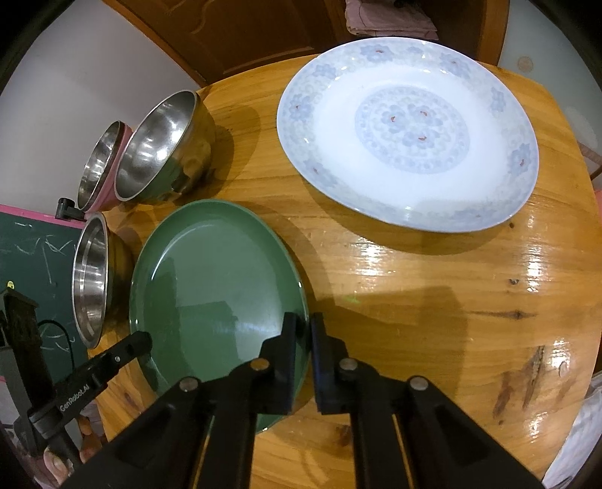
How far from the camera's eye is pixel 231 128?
0.185 metres

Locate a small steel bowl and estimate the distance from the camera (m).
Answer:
[162,147], 0.171 m

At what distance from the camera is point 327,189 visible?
111 mm

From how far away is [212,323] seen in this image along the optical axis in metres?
0.153

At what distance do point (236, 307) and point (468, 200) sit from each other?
0.159 m

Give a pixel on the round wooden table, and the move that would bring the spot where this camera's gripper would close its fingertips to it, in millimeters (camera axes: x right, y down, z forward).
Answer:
(414,301), offset (63, -13, -11)

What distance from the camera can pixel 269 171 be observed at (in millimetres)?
161

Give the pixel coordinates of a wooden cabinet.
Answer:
(245,34)

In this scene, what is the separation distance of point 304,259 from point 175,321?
0.391 feet

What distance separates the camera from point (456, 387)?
0.100 m

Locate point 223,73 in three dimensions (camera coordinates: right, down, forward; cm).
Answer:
(-45.7, -108.3, 95.9)

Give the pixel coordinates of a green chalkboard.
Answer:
(29,256)

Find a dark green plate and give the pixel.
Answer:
[211, 278]

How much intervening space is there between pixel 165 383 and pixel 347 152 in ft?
0.768

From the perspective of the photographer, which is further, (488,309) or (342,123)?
(342,123)

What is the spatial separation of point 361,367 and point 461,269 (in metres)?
0.087

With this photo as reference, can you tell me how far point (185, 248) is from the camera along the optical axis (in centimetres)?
16.9

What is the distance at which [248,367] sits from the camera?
0.242 feet

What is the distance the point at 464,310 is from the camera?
4.21 inches

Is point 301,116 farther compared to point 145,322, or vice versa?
point 145,322

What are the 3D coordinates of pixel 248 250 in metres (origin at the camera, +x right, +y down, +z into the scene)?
(-0.035, -0.005, 0.148)

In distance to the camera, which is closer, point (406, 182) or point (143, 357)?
point (406, 182)
